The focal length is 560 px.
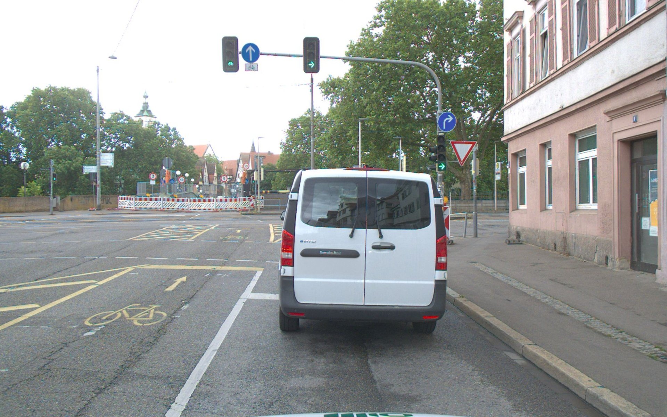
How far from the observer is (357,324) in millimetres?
5829

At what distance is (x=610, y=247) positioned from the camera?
38.8 feet

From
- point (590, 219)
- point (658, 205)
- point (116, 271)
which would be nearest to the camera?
point (658, 205)

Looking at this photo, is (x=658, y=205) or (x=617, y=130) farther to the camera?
(x=617, y=130)

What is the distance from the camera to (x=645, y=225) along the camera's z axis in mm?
11068

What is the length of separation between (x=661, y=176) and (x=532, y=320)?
4.78m

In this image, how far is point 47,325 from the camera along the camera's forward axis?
675 centimetres

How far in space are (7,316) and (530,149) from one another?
47.6ft

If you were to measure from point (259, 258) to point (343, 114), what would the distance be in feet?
106

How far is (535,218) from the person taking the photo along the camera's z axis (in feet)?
55.3

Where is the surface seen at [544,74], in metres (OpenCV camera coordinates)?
(5.91, -3.57, 16.11)

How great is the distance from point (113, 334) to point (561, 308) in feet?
19.5

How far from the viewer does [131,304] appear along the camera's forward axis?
803 cm

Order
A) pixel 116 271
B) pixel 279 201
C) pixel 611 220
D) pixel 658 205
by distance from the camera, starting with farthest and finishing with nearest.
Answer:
pixel 279 201, pixel 611 220, pixel 116 271, pixel 658 205

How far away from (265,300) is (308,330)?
290 cm

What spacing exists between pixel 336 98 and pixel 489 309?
37.9 metres

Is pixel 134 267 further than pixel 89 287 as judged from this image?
Yes

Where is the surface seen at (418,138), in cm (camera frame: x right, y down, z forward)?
(694, -549, 4874)

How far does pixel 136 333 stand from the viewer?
643 cm

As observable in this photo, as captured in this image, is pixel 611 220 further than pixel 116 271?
Yes

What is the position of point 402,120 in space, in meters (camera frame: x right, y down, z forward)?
(4.76, -6.06, 41.87)

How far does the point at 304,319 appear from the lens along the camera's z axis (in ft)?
18.8

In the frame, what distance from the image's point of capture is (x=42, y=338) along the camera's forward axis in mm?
6036
